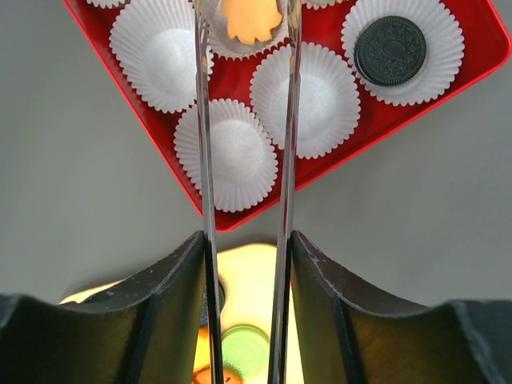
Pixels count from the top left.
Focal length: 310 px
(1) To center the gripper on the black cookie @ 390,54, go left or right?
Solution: right
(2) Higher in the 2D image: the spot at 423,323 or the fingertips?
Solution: the fingertips
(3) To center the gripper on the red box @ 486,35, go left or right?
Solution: right
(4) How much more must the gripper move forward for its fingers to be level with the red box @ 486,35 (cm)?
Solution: 10.3 cm
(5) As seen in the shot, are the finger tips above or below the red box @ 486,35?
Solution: below
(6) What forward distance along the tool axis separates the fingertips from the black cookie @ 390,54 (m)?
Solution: 0.130 m
